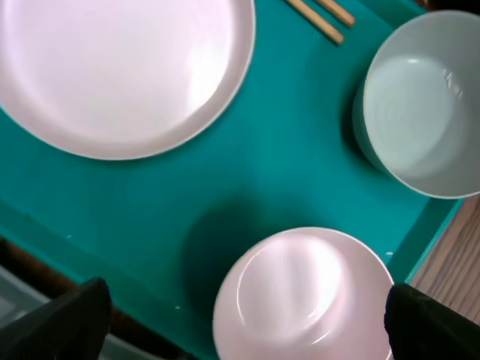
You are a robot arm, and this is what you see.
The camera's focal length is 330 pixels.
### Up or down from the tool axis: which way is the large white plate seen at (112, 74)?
up

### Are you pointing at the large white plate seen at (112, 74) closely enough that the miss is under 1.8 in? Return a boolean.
false

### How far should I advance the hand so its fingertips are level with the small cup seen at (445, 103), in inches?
7.2

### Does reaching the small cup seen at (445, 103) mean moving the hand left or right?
right

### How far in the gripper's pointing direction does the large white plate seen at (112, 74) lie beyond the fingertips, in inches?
6.8

